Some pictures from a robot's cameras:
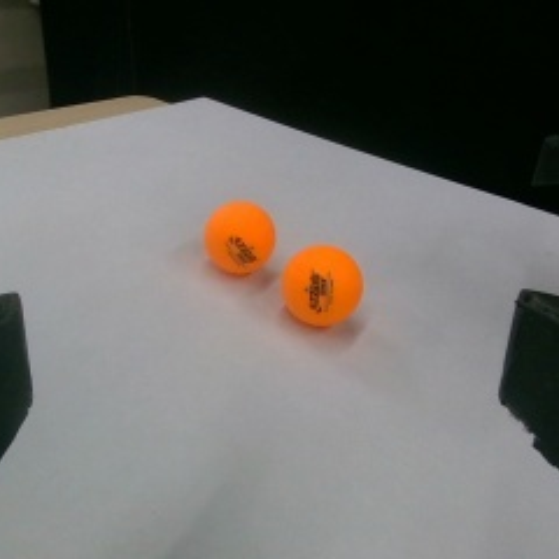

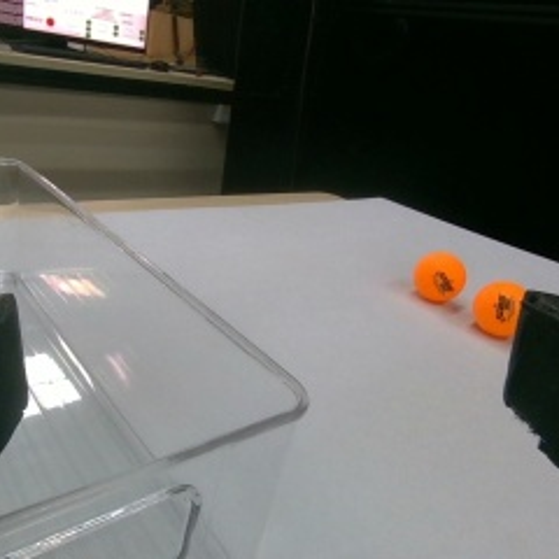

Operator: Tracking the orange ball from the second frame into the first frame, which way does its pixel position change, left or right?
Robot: left
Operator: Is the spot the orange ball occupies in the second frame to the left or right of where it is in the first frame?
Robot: right
